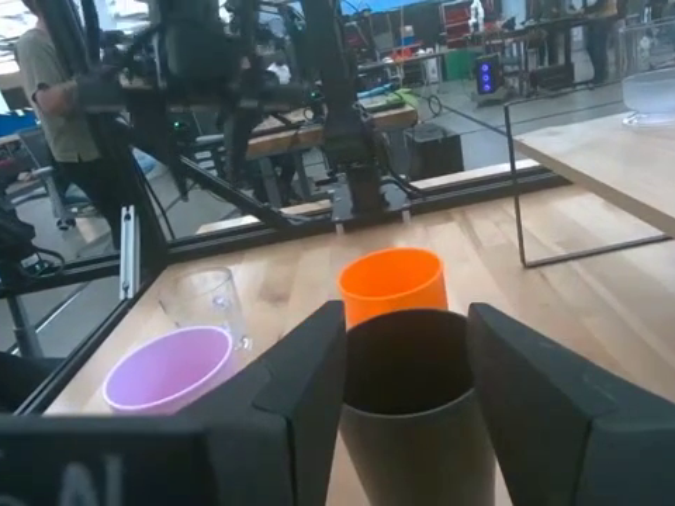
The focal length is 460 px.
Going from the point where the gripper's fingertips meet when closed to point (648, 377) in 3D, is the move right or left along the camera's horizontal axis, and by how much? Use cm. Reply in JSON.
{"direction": "right", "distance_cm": 20.8}

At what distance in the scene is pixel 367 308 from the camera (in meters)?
0.34

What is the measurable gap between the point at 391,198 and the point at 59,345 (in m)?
0.51

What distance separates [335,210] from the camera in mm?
757

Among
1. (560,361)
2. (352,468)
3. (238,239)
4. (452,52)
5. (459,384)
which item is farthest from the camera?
(452,52)

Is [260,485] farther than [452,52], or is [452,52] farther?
[452,52]

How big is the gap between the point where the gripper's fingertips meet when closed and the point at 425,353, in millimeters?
132

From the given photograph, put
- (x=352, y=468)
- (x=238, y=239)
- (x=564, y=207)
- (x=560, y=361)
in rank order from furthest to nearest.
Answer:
(x=238, y=239) > (x=564, y=207) > (x=352, y=468) > (x=560, y=361)

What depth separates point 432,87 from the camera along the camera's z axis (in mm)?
3928

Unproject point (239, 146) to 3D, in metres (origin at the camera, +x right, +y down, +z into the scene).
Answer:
(-0.088, -0.097, 0.423)

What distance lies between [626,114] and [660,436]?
1.589 ft

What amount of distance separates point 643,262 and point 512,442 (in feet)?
1.55

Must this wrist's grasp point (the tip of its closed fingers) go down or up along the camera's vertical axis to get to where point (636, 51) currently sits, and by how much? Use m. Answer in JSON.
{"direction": "up", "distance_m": 0.191}

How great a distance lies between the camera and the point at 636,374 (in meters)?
0.32

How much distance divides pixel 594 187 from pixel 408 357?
181 mm

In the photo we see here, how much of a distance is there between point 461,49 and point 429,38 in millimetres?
296

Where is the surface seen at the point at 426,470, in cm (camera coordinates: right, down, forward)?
(3.5, 8.5, 17.6)

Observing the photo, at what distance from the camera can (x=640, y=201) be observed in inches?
9.54

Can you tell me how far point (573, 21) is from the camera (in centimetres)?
370.8

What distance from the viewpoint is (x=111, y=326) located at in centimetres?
62.6

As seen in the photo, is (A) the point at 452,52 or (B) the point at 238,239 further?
(A) the point at 452,52

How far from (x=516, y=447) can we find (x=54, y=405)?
52.1 centimetres

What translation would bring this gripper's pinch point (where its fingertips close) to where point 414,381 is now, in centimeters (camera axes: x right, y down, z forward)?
(2.2, 5.0, 13.1)

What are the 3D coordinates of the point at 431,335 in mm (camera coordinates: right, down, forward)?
(48, 42, 229)

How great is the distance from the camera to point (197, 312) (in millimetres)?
432

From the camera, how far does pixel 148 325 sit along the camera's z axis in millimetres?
595

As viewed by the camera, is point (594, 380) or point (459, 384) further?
point (459, 384)
